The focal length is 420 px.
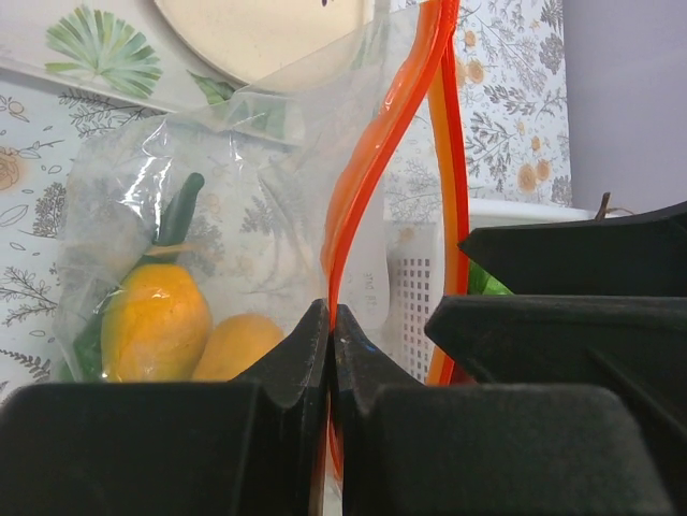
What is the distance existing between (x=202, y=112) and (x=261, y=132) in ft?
0.17

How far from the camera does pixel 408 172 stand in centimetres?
45.6

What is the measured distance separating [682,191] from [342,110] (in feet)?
1.59

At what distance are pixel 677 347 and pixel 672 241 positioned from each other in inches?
3.82

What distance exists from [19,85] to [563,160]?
644 millimetres

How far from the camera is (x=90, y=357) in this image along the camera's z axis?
283 mm

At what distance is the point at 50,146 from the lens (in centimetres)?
28.4

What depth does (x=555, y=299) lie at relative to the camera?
9.5 cm

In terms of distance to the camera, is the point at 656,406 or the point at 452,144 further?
the point at 452,144

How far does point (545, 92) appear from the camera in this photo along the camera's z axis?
0.59 m

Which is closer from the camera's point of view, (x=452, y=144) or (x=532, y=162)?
(x=452, y=144)

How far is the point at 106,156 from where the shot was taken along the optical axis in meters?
0.30

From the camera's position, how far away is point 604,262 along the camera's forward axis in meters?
0.17

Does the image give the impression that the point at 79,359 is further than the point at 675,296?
Yes

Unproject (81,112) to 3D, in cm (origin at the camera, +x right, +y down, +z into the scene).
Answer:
(-17.9, -10.5, 29.3)

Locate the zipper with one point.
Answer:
(365, 161)

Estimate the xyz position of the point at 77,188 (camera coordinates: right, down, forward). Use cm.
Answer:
(-18.0, -5.1, 29.2)

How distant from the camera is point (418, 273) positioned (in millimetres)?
369
